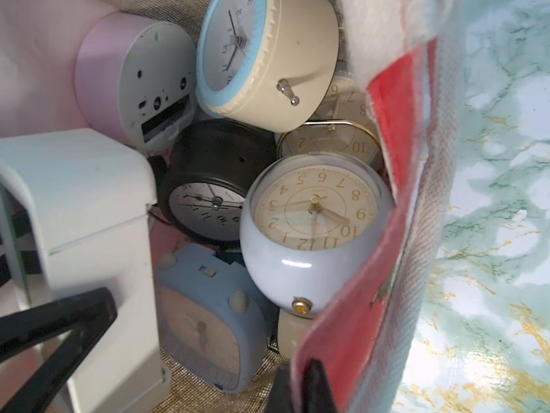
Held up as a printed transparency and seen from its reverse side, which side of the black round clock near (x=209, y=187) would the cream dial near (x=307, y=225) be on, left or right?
left
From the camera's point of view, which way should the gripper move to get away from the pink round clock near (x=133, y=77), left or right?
right
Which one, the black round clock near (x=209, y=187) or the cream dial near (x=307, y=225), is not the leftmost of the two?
the cream dial
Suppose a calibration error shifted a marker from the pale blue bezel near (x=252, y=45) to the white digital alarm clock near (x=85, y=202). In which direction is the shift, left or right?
left
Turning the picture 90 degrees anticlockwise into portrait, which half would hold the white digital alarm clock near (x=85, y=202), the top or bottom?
bottom
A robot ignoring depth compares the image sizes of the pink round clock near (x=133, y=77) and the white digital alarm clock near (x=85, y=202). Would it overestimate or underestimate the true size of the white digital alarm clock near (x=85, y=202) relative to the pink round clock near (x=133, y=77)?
overestimate
